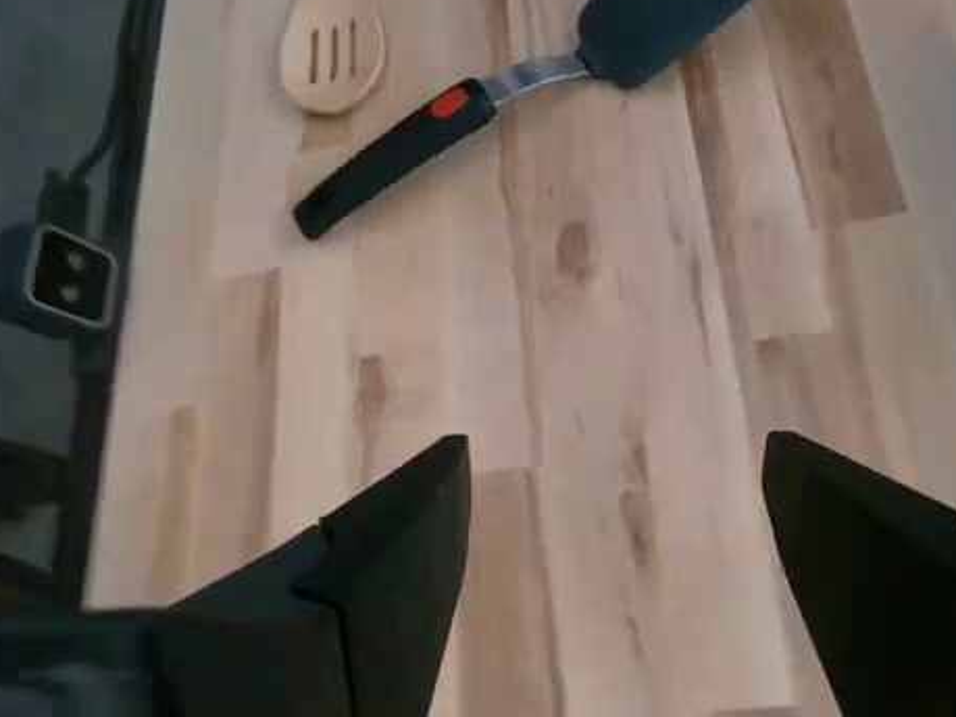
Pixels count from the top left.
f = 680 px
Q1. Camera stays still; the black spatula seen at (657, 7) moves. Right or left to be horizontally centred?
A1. left

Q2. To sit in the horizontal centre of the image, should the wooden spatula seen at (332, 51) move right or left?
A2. right

